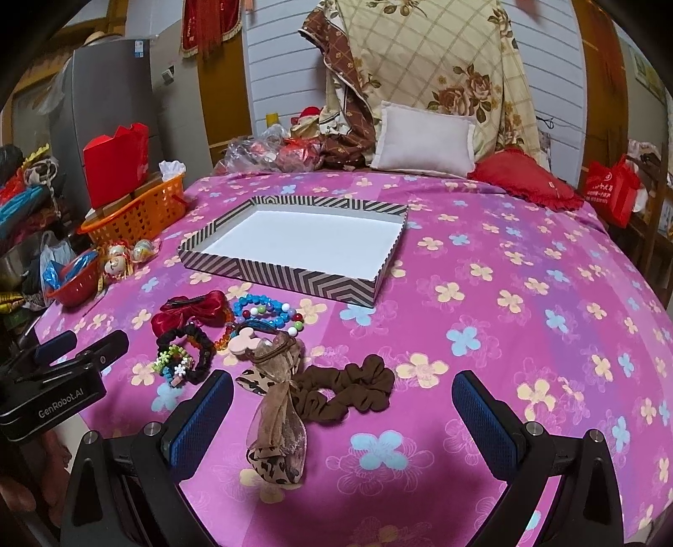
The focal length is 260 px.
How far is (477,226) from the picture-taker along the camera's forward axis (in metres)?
0.433

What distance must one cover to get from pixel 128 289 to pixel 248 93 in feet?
4.123

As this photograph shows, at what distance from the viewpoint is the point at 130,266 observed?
0.399 meters

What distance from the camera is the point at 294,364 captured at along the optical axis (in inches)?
7.93

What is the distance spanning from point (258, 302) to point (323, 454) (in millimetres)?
191

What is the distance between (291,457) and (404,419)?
93mm

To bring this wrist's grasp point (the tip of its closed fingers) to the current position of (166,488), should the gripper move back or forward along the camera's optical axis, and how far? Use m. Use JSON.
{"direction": "back", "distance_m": 0.090}

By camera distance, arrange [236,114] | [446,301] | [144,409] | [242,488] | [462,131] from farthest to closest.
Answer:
[236,114] > [462,131] > [446,301] > [144,409] > [242,488]

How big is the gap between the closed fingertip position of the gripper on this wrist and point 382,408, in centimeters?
7.9

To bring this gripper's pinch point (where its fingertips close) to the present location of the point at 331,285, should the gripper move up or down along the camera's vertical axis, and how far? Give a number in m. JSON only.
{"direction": "up", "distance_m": 0.051}

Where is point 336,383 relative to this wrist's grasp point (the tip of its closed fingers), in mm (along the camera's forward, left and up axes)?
(69, 3, -30)

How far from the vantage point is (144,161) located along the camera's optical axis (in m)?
0.459

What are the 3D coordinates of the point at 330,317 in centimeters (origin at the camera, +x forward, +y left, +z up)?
(27.6, 0.8, -2.0)

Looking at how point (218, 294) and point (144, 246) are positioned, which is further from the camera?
point (144, 246)

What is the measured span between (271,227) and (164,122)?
162.4cm

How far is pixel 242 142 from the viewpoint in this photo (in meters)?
0.881

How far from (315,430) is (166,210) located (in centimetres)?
64.8

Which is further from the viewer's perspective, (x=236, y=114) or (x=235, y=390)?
(x=236, y=114)

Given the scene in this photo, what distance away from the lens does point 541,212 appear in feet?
1.653

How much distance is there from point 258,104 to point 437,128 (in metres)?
0.921

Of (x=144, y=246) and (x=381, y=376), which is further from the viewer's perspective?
(x=144, y=246)

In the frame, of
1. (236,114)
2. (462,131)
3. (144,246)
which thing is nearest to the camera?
(144,246)

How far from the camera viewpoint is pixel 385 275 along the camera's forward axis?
0.327 meters

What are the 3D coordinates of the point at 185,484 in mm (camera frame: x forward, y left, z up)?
(138, 121, -147)

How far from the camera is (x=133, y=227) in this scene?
441 mm

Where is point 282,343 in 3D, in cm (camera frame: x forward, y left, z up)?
(21.4, 4.8, -3.7)

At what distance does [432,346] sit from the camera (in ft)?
0.775
